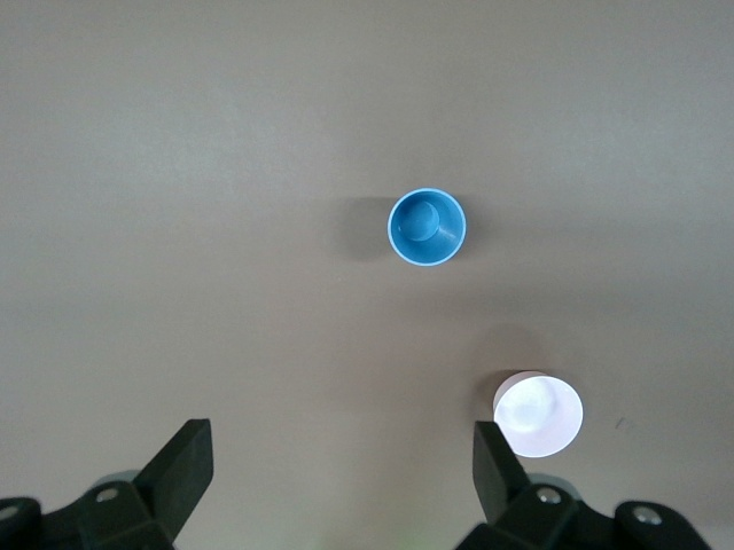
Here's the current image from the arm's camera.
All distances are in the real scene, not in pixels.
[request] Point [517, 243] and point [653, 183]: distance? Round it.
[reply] ~19 centimetres
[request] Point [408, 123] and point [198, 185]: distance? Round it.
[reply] ~28 centimetres
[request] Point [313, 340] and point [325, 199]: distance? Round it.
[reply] ~19 centimetres
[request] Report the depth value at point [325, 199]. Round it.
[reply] That's 57 centimetres.
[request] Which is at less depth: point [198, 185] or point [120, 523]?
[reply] Point [120, 523] sits closer.
